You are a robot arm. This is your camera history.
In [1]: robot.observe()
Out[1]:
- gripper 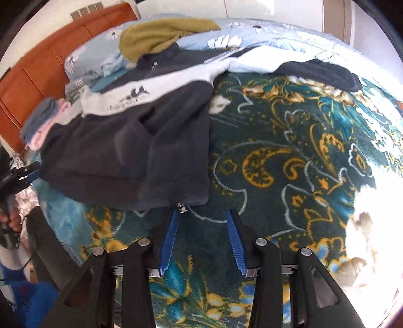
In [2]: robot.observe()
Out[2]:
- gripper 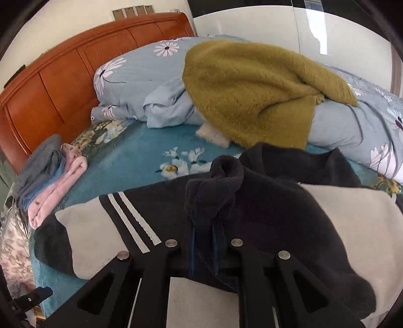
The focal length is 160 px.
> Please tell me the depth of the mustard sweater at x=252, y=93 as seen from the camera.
Depth: 24.3 cm.
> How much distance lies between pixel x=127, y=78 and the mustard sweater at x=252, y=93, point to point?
That's roughly 52.3 cm.
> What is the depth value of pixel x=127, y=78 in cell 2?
Close to 49.3 cm.
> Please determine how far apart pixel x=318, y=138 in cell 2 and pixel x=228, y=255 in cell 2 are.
It comes to 26.1 cm.
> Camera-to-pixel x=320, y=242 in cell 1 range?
Roughly 10.2 cm from the viewpoint.
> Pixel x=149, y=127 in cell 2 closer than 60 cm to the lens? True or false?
True
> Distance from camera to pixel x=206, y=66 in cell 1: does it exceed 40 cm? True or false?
False
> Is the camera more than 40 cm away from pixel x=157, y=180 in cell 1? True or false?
False
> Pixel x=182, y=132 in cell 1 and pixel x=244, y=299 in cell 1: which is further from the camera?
Pixel x=182, y=132 in cell 1 is further away.
